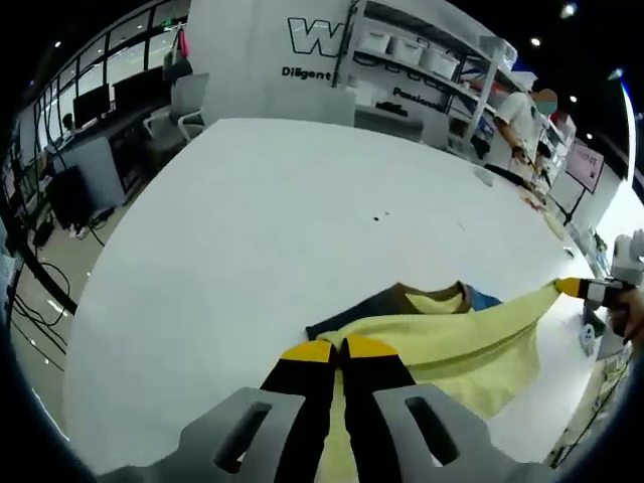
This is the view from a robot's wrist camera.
The segment joining the broad white desk at 261,230 and the spot at pixel 390,174 has a length of 37.5 centimeters.
The segment joining the spot at pixel 185,321 and the spot at pixel 404,257 has a length of 31.2 centimeters.
The segment joining the spot at pixel 369,243 and the spot at pixel 220,164 has a length of 37.0 centimeters.
The segment joining the spot at pixel 177,147 and the spot at pixel 486,267 has a length of 192.4 centimeters.
The camera sees the spot at pixel 185,321 at a depth of 18.7 centimeters.
The distance from the camera to the broad white desk at 261,230 comes out to 30.4 centimeters.
